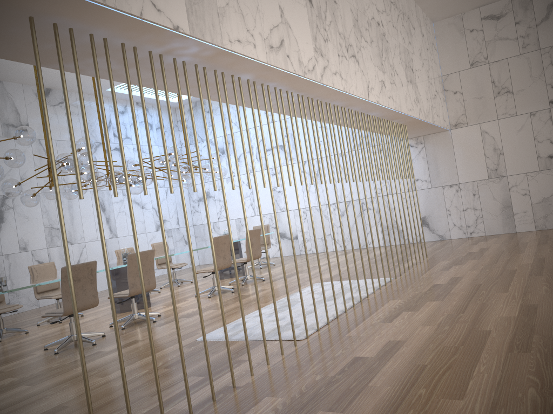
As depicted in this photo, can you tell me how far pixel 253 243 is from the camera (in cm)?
906

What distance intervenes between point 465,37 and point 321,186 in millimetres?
4870

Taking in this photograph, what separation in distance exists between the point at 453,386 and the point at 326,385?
0.83 metres

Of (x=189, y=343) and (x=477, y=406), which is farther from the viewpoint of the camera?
(x=189, y=343)

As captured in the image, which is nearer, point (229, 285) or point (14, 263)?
point (229, 285)

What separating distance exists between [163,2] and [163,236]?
149 centimetres

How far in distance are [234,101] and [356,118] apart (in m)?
2.08

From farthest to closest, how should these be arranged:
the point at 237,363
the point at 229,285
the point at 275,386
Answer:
1. the point at 229,285
2. the point at 237,363
3. the point at 275,386

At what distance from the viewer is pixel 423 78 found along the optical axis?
30.3ft

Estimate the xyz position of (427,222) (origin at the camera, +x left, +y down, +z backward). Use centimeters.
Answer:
(-358, 38, -1136)

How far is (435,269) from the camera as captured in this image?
7.29 m

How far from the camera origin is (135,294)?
656 cm

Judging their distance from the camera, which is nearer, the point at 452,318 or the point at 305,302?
the point at 452,318

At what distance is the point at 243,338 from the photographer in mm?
4912

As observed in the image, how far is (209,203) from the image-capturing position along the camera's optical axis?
1465 cm

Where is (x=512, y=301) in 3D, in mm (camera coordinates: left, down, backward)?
(-2327, 936, -4728)

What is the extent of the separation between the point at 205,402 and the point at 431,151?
928cm

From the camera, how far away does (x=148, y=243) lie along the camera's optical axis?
13320 mm

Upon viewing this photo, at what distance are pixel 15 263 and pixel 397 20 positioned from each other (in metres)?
8.95

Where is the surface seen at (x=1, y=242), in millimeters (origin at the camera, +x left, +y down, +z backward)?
(5678, 742, -9902)

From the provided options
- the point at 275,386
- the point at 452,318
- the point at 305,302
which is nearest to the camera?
the point at 275,386

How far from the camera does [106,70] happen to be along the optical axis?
12.0ft

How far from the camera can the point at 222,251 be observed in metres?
8.25
